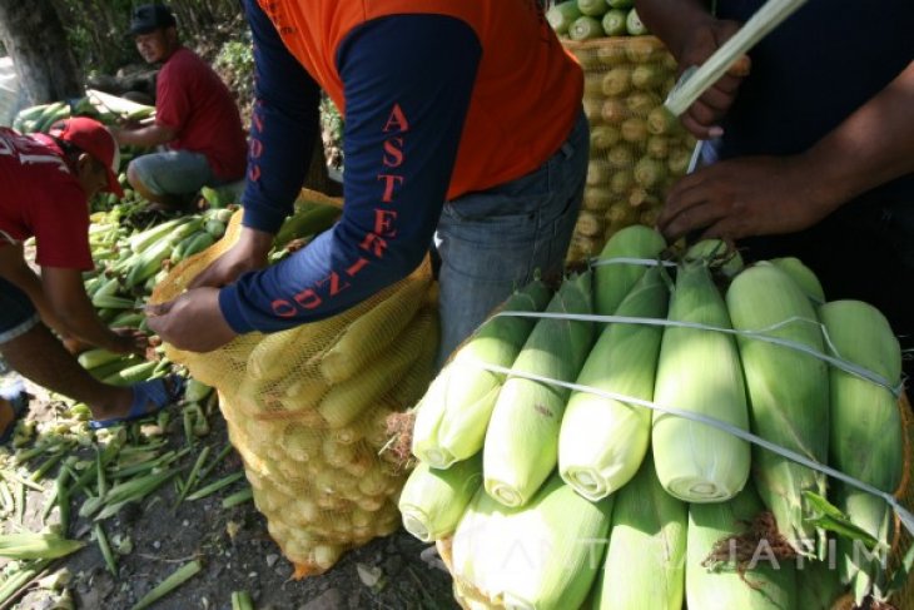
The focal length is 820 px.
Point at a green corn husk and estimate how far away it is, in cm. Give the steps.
Pixel: (864, 430)
Endpoints: (859, 302), (867, 593)
Apparent size = sqrt((867 - 859)**2 + (593 - 302)**2) = 291 px
Real size ~ 29.5 cm
Distance = focal length * real size / apparent size = 820 * 29.5 / 291 = 83.1 cm
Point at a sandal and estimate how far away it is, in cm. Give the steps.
Pixel: (147, 400)
Endpoints: (92, 429), (183, 380)
Apparent size = sqrt((183 - 92)**2 + (429 - 380)**2) = 103 px
Real size ~ 27.1 cm
Distance = focal length * real size / apparent size = 820 * 27.1 / 103 = 215.7 cm
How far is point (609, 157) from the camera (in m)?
1.873
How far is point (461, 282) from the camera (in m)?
1.313
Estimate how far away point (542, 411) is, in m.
0.888
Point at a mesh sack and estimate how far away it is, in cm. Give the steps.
Pixel: (319, 410)
Endpoints: (239, 212), (324, 570)
Apparent size = sqrt((324 - 239)**2 + (570 - 212)**2) = 368 px
Real size ~ 61.7 cm
Distance = focal length * real size / apparent size = 820 * 61.7 / 368 = 137.5 cm
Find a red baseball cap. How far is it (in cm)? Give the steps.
Pixel: (93, 144)
Endpoints: (68, 119), (123, 196)
Apparent size = sqrt((123 - 68)**2 + (196 - 119)**2) = 95 px
Real size ~ 23.4 cm
Distance = focal length * real size / apparent size = 820 * 23.4 / 95 = 202.0 cm
